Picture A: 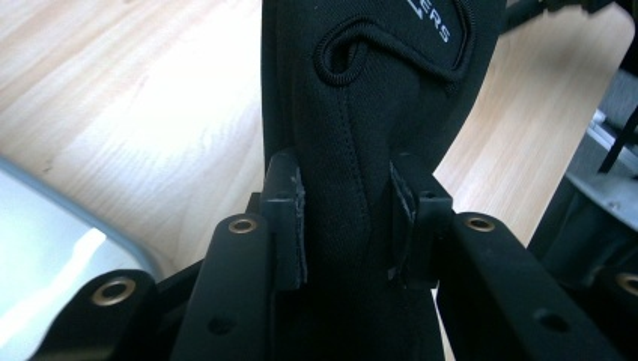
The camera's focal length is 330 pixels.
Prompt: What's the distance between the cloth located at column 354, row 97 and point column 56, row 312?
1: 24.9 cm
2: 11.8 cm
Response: 1: 24.9 cm

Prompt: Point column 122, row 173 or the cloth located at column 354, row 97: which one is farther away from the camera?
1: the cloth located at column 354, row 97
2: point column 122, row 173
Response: 2: point column 122, row 173

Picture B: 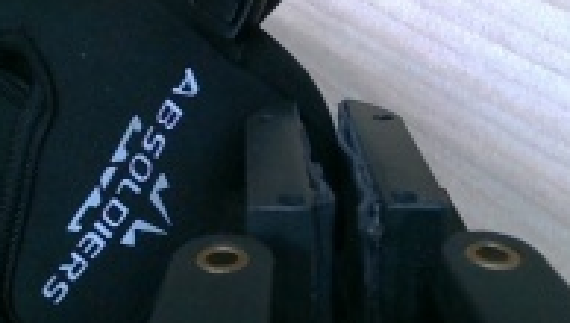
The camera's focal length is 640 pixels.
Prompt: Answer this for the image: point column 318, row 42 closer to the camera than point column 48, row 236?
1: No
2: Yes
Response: 1: No

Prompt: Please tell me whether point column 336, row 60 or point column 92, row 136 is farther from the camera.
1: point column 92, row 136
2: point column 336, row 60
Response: 2: point column 336, row 60

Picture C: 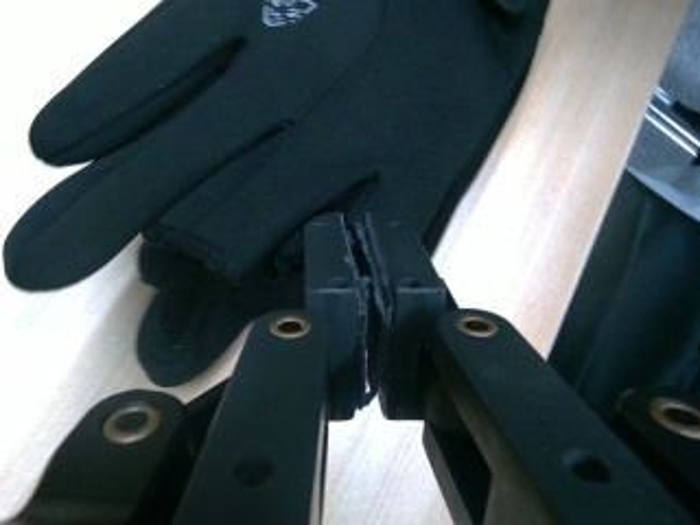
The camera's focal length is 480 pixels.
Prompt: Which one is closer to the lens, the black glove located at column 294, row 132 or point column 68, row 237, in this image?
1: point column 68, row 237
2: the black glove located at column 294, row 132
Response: 1: point column 68, row 237

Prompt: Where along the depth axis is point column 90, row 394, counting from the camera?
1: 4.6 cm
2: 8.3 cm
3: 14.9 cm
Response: 3: 14.9 cm

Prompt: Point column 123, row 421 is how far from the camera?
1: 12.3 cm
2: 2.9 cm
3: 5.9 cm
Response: 3: 5.9 cm

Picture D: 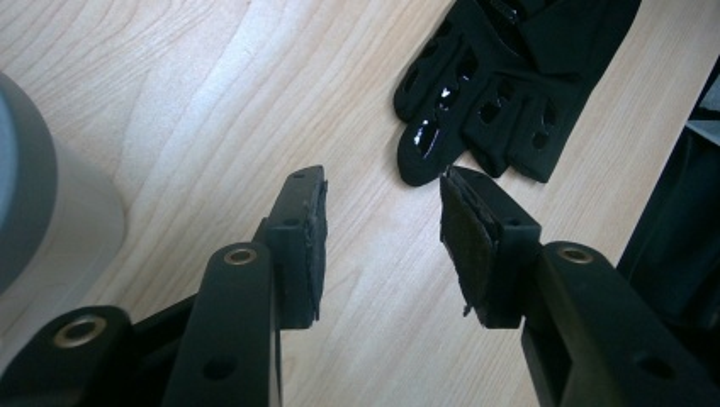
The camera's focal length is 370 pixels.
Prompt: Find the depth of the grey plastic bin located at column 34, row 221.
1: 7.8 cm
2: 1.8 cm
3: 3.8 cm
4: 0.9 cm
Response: 1: 7.8 cm

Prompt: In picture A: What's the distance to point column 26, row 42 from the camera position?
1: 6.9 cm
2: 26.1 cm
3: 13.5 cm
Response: 2: 26.1 cm

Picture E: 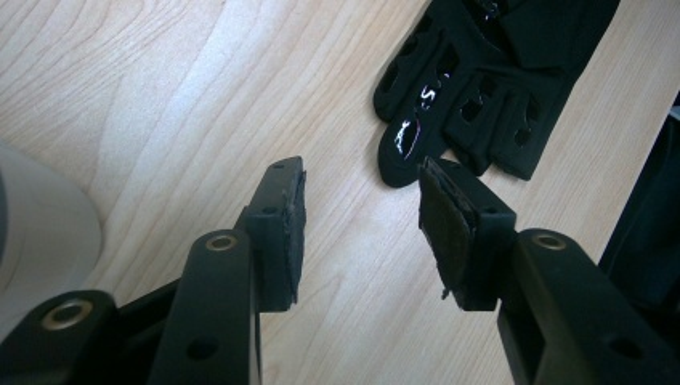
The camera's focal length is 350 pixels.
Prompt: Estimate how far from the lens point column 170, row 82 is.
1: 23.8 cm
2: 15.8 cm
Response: 2: 15.8 cm

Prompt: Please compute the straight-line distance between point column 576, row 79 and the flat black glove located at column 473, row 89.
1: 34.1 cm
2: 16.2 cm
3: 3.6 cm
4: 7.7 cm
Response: 4: 7.7 cm

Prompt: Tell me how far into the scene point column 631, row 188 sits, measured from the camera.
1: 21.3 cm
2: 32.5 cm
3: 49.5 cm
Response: 1: 21.3 cm

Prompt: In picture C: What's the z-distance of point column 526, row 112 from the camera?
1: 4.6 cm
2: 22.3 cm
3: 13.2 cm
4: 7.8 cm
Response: 2: 22.3 cm

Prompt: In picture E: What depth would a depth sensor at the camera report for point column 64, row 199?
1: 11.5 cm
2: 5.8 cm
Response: 1: 11.5 cm

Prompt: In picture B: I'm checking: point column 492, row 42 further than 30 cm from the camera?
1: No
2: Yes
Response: 1: No

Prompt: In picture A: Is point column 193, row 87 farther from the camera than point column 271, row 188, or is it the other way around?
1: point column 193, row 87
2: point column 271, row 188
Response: 1: point column 193, row 87

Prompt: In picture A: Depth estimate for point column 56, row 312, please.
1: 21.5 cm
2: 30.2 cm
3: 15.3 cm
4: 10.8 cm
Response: 1: 21.5 cm

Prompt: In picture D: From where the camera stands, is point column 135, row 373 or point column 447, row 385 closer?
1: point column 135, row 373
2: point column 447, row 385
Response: 1: point column 135, row 373

